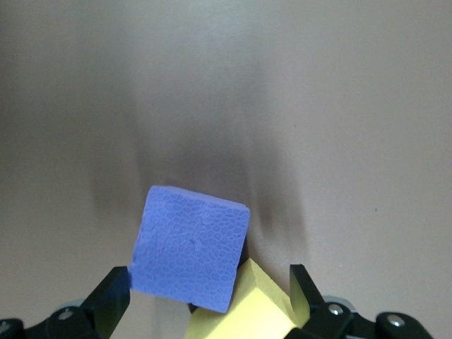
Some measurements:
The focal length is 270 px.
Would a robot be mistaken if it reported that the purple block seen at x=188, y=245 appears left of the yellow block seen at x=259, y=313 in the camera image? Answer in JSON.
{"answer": "no"}
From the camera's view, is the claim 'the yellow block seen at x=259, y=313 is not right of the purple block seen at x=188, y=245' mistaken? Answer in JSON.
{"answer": "yes"}
